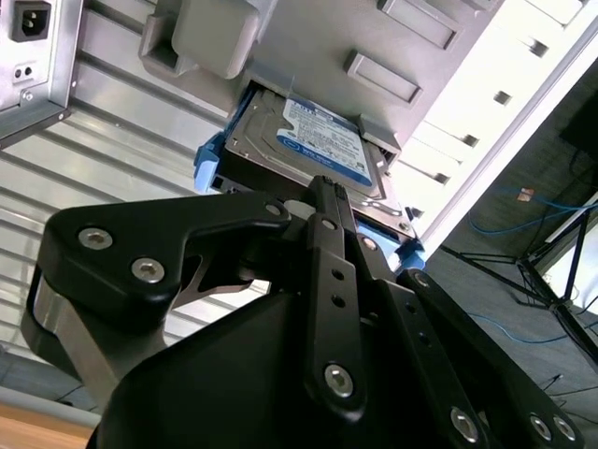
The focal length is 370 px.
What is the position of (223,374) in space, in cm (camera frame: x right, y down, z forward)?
(-1.3, 2.6, 6.4)

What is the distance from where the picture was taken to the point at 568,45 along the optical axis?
0.271 m

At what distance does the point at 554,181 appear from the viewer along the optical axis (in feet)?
3.919

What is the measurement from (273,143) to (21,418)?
942 mm

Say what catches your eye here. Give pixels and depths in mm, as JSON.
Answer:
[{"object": "disk", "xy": [318, 140], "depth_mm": 219}]

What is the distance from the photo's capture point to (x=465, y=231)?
4.312 ft

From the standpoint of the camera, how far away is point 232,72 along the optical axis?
0.154 metres

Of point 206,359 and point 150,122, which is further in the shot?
point 150,122

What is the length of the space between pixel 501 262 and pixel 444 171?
3.883ft

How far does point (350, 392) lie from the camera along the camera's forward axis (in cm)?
6.4

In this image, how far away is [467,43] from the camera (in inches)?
10.45

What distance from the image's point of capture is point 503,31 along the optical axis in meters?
0.267

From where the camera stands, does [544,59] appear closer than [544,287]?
Yes

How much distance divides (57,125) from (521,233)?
1409mm

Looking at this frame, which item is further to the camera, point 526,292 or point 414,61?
point 526,292

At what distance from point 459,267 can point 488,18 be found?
1.264 metres

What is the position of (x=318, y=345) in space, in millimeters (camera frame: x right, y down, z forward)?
(4, 23, 69)

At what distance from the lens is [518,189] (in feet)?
3.993
